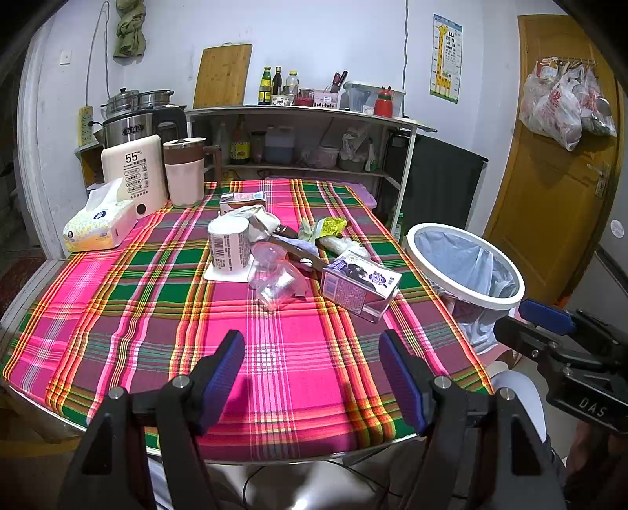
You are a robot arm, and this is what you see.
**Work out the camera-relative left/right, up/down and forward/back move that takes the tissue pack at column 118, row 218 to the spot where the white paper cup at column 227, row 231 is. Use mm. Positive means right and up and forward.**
[229, -44, -56]

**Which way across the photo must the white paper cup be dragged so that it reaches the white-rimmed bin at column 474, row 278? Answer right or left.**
right

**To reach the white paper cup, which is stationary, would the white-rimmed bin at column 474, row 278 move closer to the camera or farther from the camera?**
closer

